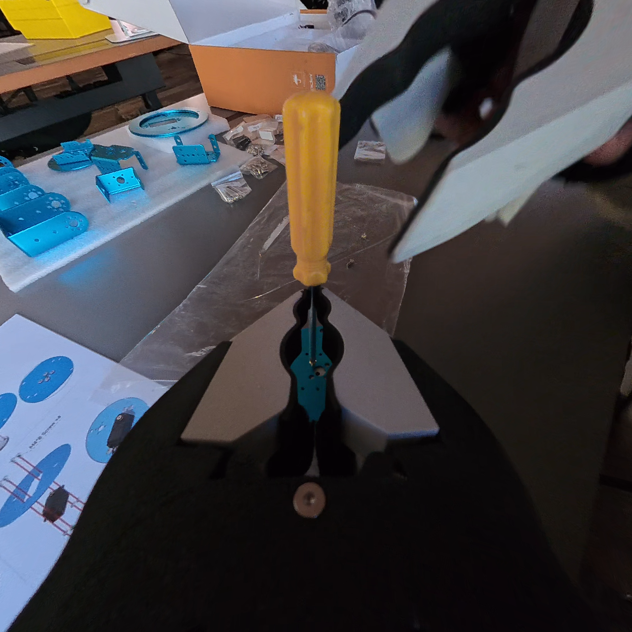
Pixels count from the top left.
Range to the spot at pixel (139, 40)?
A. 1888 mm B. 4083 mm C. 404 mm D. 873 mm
D
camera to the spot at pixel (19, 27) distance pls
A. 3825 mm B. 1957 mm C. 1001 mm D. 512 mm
C
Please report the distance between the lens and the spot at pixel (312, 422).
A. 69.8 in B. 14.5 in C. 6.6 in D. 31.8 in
C
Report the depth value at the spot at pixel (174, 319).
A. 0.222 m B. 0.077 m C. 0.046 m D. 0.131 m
A
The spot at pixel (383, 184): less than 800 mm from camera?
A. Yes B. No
A
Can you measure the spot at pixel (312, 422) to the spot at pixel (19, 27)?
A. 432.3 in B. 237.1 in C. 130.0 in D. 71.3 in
D
